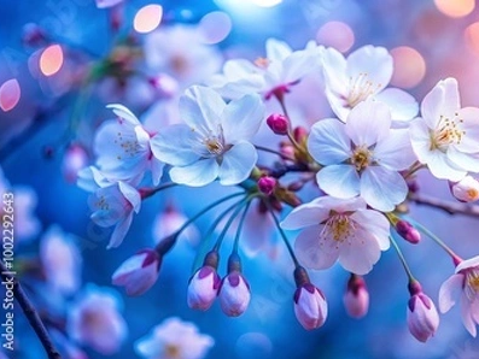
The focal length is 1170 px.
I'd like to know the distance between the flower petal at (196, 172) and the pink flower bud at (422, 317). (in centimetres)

8.0 centimeters.

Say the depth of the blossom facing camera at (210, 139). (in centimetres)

34.8 centimeters.

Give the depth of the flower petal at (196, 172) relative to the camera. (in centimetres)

34.5 centimeters.

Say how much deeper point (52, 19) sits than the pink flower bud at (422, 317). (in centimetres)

9.1 centimeters.

